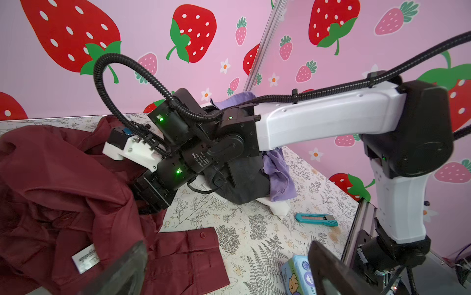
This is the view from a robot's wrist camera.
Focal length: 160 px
How far are the pincers' tips from the lavender cloth at pixel <275, 167>, in centimeters?
=> 37.4 cm
What's the left-right separation from the fingertips to the maroon garment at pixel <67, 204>, in centimeters?
=> left 20.0 cm
Estimate how far from the lens the maroon garment is. I need it in centimeters.
=> 20.5 cm
